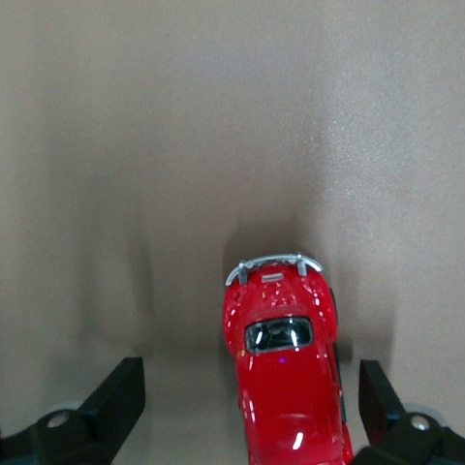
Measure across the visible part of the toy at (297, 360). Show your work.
Actual size ≈ 3.7 cm
Edge pixels: (235, 368), (335, 356)
Size in pixels = √((335 - 235)² + (368 - 356)²) = 101 px
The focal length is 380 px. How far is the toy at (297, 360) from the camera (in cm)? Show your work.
Depth = focal length × actual size / size in pixels = 380 × 3.7 / 101 = 13.9 cm
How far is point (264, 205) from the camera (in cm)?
16.0
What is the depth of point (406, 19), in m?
0.15
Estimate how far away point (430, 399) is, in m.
0.17
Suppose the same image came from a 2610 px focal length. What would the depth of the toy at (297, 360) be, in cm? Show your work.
Depth = focal length × actual size / size in pixels = 2610 × 3.7 / 101 = 95.6 cm
